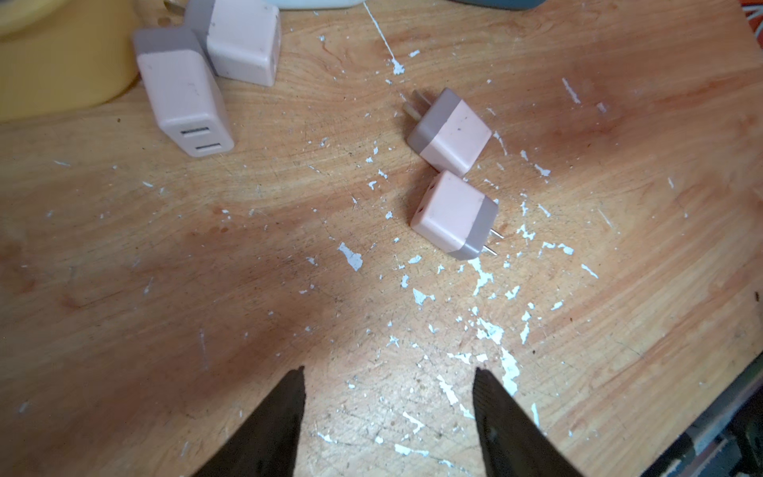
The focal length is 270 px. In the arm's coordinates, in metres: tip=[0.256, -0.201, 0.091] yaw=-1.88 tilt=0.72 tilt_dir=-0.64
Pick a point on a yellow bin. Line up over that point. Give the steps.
Yellow bin: pixel (75, 73)
Where the gripper would land: (352, 342)
Gap right in the picture ≈ -0.134 m
Gap up in the picture ≈ 0.119 m
Picture right, in the arm's axes = (cos(yaw), sin(yaw)) = (cos(-1.88), sin(-1.88)) = (-0.304, -0.953)
Picture up, in the arm's axes = (-sin(yaw), cos(yaw)) = (0.953, -0.304)
Move = gap right * picture right + gap up * picture up = -0.134 * (-0.304, -0.953) + 0.119 * (0.953, -0.304) = (0.154, 0.092) m
Goal = tip + move = (0.256, -0.201) + (0.154, 0.092) = (0.410, -0.109) m
Distance to move = sqrt(0.154^2 + 0.092^2) = 0.179 m
Already lined up (within 0.02 m)? 0.179 >= 0.02, so no
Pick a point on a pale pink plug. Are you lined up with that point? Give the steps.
Pale pink plug: pixel (454, 217)
Where the gripper would land: (352, 342)
Gap right in the picture ≈ 0.058 m
Gap up in the picture ≈ 0.071 m
Picture right, in the arm's axes = (cos(yaw), sin(yaw)) = (cos(-1.88), sin(-1.88)) = (-0.304, -0.953)
Picture up, in the arm's axes = (-sin(yaw), cos(yaw)) = (0.953, -0.304)
Move = gap right * picture right + gap up * picture up = 0.058 * (-0.304, -0.953) + 0.071 * (0.953, -0.304) = (0.050, -0.077) m
Goal = tip + move = (0.256, -0.201) + (0.050, -0.077) = (0.306, -0.278) m
Distance to move = sqrt(0.050^2 + (-0.077)^2) = 0.092 m
Lined up (within 0.02 m)? 0.092 >= 0.02, so no
